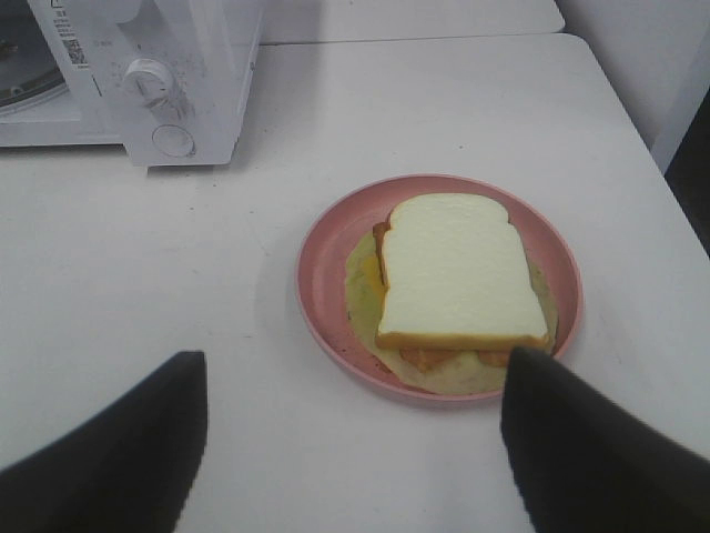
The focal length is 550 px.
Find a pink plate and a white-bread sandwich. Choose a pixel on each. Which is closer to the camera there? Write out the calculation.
Pink plate: pixel (341, 227), depth ≈ 46.9 cm
White-bread sandwich: pixel (459, 293), depth ≈ 37.6 cm
Compare the depths: 37.6 < 46.9
Closer: white-bread sandwich
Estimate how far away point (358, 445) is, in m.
0.359
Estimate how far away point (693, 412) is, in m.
0.367
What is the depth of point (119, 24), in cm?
41.8
